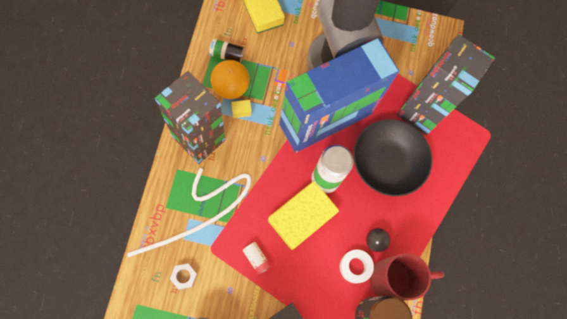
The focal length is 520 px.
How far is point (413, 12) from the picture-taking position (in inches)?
42.13

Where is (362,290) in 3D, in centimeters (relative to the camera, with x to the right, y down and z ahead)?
(13.8, 22.9, 90.8)

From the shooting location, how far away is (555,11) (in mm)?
1985

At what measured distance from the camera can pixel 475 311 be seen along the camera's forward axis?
5.440 ft

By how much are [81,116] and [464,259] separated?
4.457 feet

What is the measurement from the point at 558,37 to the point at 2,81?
201.0cm

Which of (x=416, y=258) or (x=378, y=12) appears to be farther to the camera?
(x=378, y=12)

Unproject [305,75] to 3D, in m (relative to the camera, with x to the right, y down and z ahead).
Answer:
(0.035, -0.130, 0.796)

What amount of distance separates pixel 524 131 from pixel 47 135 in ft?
5.40

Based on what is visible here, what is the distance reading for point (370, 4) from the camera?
2.495 ft

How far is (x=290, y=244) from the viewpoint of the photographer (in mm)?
886

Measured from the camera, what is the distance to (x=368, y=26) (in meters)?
0.84

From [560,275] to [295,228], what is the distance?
4.053 ft

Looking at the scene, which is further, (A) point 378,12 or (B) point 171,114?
(A) point 378,12

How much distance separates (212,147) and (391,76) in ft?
1.11

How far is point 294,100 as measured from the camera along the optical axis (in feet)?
2.62

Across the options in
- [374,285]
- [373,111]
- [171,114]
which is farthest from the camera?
[373,111]

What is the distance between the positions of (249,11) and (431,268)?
1077 mm

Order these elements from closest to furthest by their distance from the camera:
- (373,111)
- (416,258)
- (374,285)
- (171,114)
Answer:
(171,114) → (416,258) → (374,285) → (373,111)

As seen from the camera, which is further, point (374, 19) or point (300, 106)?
point (374, 19)

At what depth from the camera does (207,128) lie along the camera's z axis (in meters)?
0.83

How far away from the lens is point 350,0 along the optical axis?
75.4cm

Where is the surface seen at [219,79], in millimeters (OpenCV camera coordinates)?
(-115, -145, 936)
